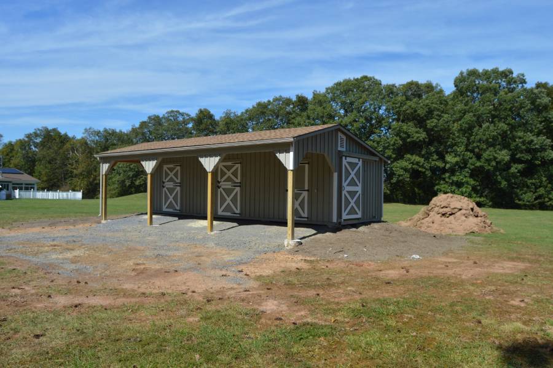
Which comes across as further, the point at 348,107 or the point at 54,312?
the point at 348,107

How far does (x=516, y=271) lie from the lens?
7473 mm

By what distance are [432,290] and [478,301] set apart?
0.71 metres

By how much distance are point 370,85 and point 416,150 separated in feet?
25.3

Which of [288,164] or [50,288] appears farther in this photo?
[288,164]

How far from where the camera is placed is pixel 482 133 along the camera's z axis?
31.2 m

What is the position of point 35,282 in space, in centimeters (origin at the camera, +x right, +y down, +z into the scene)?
(-371, 152, 624)

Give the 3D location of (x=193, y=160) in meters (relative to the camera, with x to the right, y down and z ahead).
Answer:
(-3.41, -0.97, 16.69)

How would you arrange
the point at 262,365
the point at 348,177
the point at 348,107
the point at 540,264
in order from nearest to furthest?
the point at 262,365 < the point at 540,264 < the point at 348,177 < the point at 348,107

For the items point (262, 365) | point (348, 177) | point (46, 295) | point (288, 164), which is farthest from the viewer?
point (348, 177)

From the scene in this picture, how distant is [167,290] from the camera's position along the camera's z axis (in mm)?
5938

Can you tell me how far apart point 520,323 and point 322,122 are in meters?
33.7

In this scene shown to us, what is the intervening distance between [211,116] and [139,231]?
43367mm

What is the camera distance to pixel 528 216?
21.8m

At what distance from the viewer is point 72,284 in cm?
617

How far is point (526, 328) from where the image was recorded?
435 centimetres

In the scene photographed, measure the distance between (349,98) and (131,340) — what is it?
1405 inches

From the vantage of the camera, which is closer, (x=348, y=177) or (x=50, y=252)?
(x=50, y=252)

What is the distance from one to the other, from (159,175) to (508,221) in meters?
16.0

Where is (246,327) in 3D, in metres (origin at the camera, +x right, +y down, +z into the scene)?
(-0.32, 1.53, 4.35)

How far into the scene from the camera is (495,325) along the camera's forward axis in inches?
175

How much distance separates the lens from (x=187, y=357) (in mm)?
3561

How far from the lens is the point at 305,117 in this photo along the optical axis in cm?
3866
